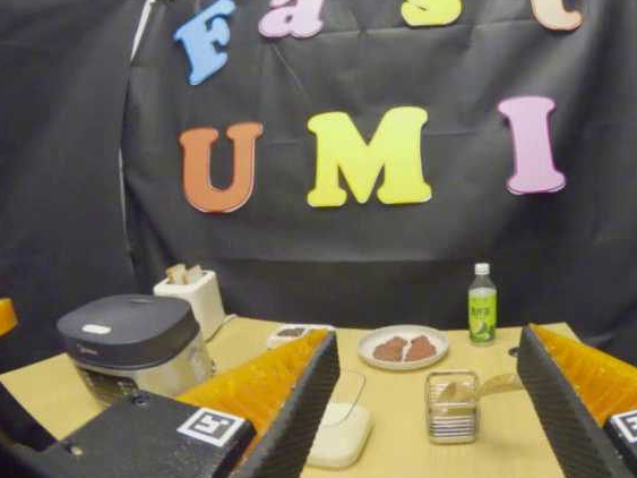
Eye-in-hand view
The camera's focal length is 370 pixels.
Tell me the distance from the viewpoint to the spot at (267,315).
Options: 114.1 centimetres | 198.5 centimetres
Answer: 114.1 centimetres
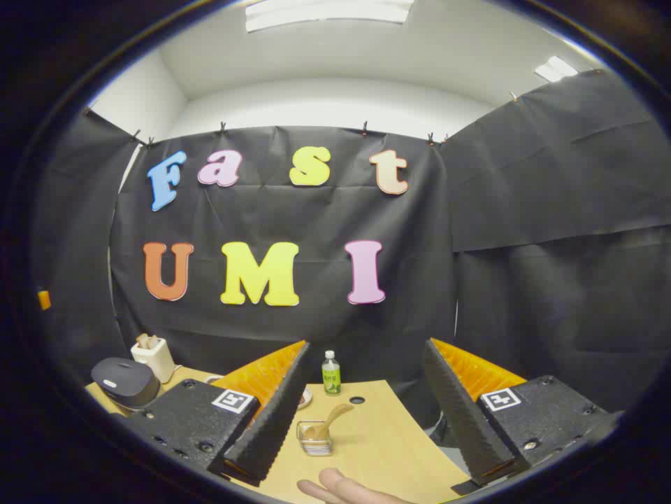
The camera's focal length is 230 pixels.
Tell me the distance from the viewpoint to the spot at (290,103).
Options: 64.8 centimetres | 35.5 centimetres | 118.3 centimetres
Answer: 118.3 centimetres
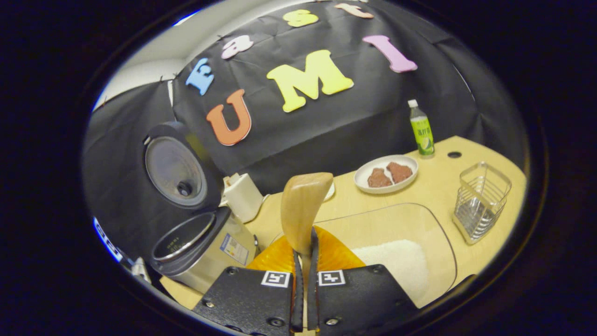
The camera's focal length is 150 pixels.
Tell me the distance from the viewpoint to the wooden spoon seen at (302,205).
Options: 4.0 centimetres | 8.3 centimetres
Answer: 8.3 centimetres
